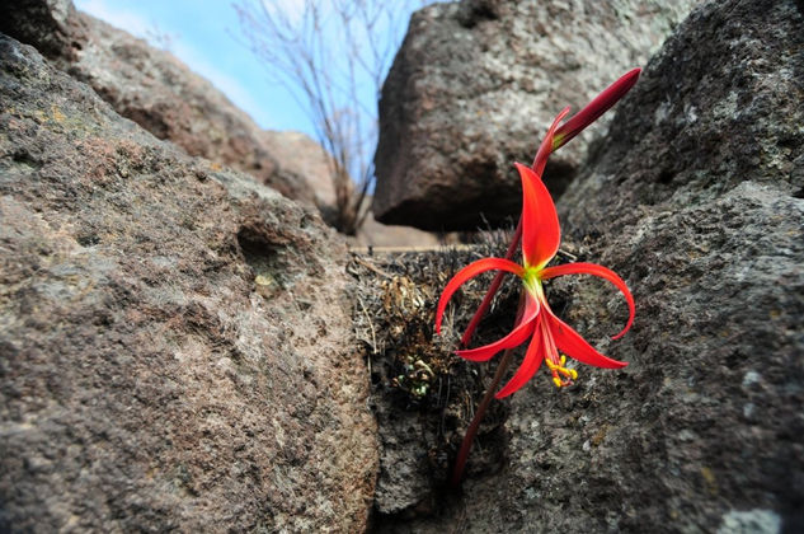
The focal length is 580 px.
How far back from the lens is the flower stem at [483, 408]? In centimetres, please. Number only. 29.6
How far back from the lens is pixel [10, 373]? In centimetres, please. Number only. 20.5
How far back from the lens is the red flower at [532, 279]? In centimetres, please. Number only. 26.4
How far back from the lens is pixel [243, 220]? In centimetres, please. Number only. 33.0
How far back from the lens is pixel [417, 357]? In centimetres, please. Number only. 34.4
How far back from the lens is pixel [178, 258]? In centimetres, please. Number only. 27.8
